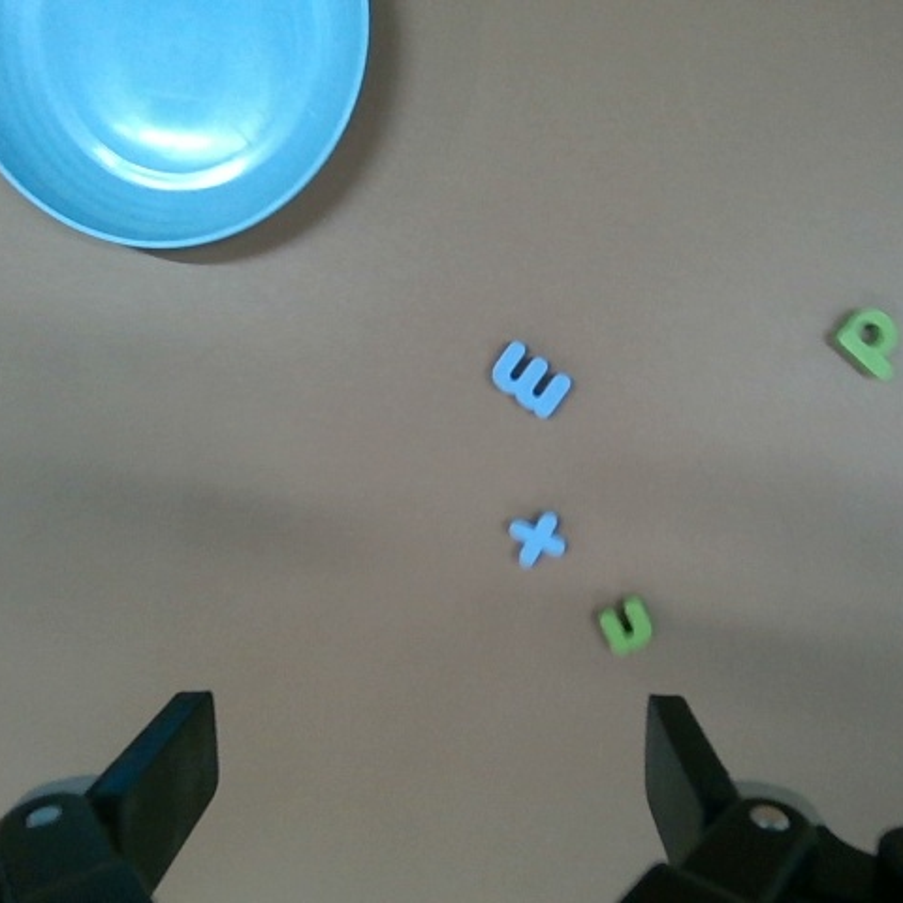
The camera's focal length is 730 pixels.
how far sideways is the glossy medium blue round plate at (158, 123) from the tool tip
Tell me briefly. Maybe 144 millimeters left.
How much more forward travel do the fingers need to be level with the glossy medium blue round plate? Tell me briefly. Approx. 206 millimeters.
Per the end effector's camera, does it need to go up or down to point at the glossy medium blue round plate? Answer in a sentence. The gripper should go up.
